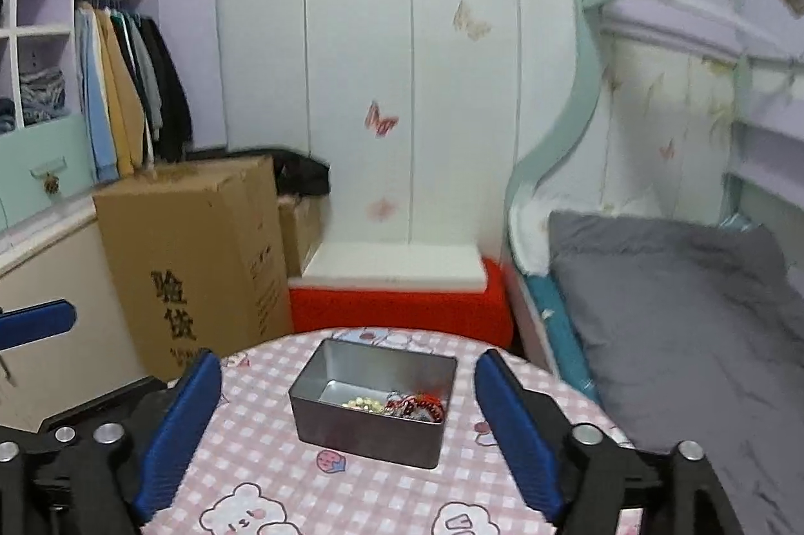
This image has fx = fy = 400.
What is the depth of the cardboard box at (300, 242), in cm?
136.9
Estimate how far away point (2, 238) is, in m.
0.75
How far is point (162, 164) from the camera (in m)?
1.32
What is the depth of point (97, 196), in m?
0.93
